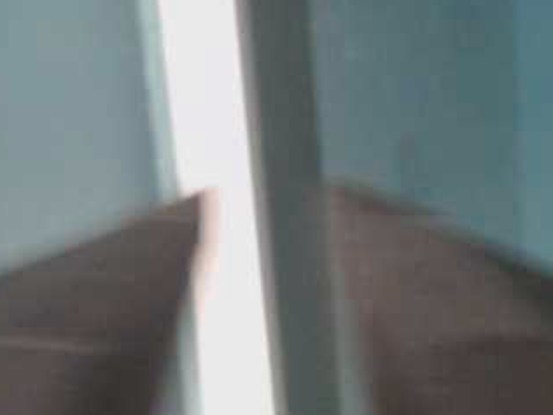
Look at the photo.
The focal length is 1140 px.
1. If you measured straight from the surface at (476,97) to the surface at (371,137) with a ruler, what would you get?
About 1.1 inches.
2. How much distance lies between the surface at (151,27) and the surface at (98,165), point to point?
About 1.6 inches.
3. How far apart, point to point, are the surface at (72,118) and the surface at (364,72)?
About 3.0 inches.
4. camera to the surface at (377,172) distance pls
About 11.4 inches.
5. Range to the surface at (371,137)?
About 11.4 inches.
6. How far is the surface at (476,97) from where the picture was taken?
About 11.2 inches.
